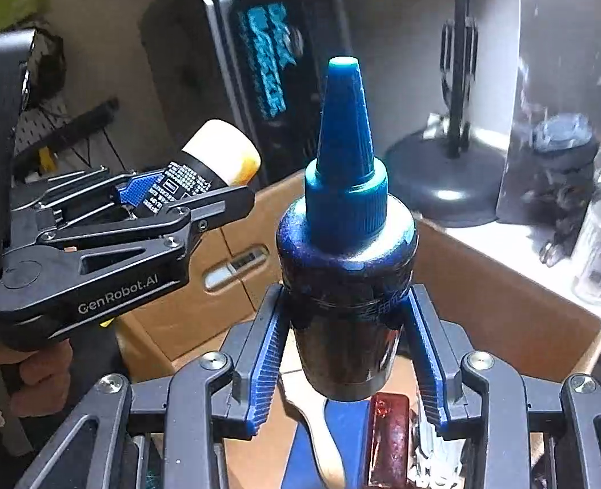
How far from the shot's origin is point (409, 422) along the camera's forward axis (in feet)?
0.886

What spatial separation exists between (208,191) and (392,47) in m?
0.376

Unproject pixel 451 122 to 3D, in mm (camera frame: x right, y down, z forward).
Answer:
(140, -113, 294)

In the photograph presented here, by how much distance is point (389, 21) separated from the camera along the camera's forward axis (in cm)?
38.9

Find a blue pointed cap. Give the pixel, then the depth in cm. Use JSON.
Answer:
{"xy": [348, 232], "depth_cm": 8.4}

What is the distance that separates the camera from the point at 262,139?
15.40 inches

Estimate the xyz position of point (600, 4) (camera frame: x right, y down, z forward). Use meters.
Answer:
(0.214, -0.170, 0.139)

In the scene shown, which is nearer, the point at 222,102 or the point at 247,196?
the point at 247,196

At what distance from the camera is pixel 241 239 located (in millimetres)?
386

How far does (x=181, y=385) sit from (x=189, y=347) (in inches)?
14.40

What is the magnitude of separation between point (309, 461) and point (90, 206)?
0.274m

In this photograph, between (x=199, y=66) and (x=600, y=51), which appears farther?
(x=199, y=66)

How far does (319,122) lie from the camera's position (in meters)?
0.416

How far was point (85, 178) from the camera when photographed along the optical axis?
179 millimetres

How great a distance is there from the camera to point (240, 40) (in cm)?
32.2

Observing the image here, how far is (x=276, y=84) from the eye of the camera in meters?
0.366

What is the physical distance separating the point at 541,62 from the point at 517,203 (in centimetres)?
12.0

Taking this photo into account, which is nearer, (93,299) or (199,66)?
(93,299)
